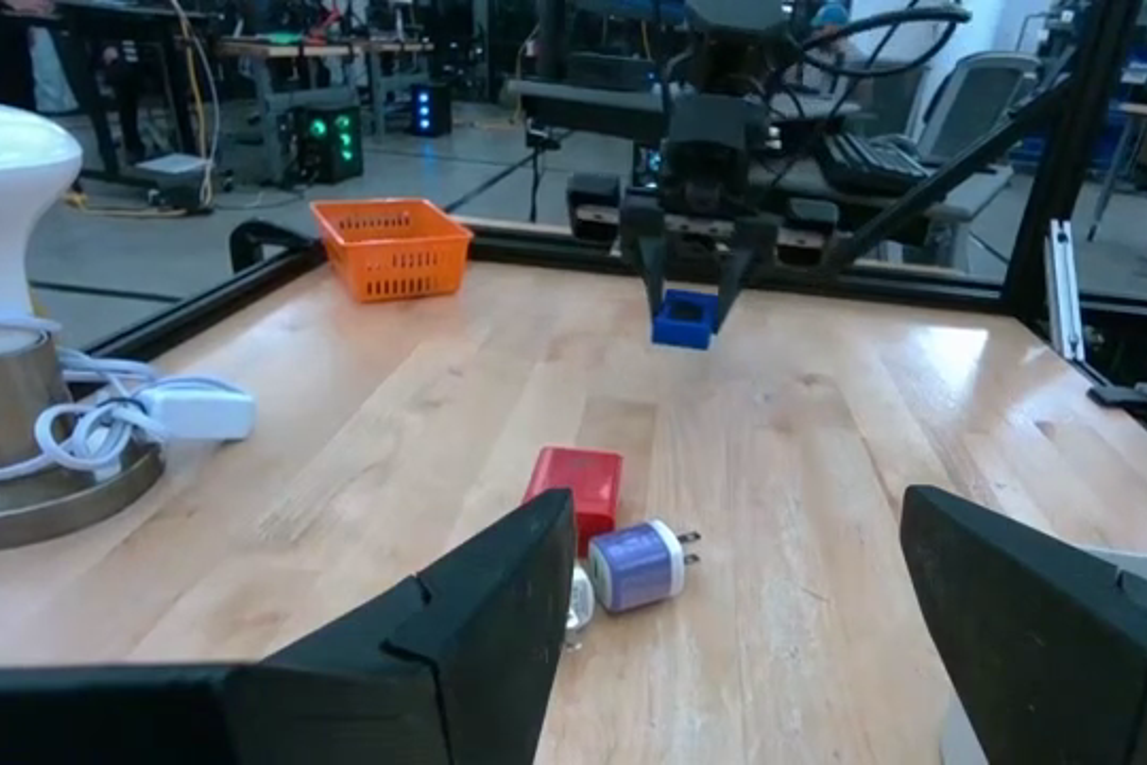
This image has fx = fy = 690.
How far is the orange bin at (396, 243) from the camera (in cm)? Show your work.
Real size ~ 11.7 cm
Edge pixels: (328, 252), (468, 246)
Size in pixels = sqrt((468 - 328)**2 + (252 - 246)**2) = 140 px
Distance from the camera = focal length * real size / size in pixels = 690 * 11.7 / 140 = 57.7 cm
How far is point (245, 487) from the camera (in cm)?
35.5
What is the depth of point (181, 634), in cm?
27.0
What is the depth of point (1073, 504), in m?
0.421
